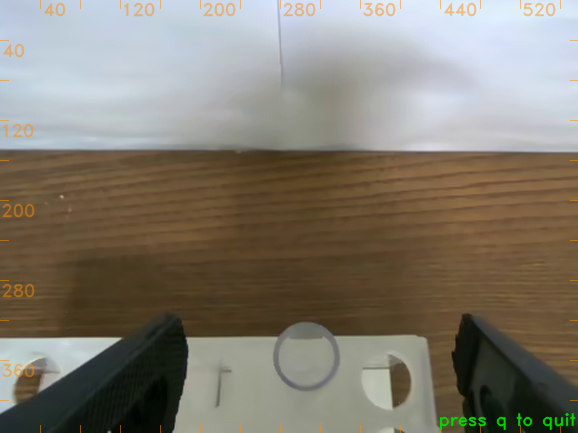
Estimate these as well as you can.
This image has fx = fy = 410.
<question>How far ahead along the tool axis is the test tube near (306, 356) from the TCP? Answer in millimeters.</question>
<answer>29</answer>
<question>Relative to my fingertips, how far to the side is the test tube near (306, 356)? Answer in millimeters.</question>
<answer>left by 5</answer>
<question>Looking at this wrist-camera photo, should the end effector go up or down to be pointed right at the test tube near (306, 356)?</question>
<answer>down</answer>
